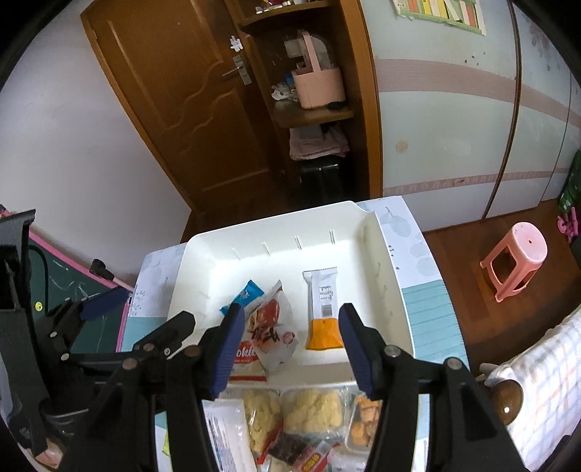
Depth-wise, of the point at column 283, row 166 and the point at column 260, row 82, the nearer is the point at column 260, row 82.
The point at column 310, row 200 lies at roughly 1197 mm from the camera.
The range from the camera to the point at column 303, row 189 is 1139 mm.
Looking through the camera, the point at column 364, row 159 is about 776 mm away.
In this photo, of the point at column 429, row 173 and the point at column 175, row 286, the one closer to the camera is the point at column 175, row 286.
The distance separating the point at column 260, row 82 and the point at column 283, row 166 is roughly 618 mm.
